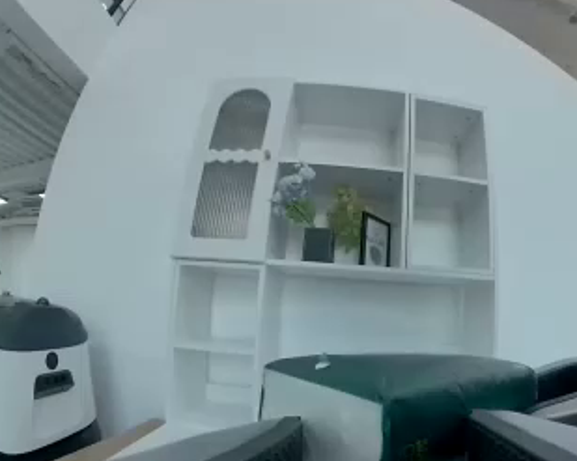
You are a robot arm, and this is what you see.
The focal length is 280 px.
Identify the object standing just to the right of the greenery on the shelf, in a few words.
A black picture frame
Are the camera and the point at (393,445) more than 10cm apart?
no
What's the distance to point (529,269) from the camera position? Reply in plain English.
87.1cm, roughly.
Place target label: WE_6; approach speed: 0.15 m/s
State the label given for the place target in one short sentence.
The place target label is WE_6.
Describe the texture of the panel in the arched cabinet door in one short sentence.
The panel has fine vertical ribs.
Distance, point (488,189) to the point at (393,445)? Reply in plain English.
roughly 94.0cm
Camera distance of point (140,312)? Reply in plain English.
Approximately 115.1cm.
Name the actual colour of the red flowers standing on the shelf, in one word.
Blue
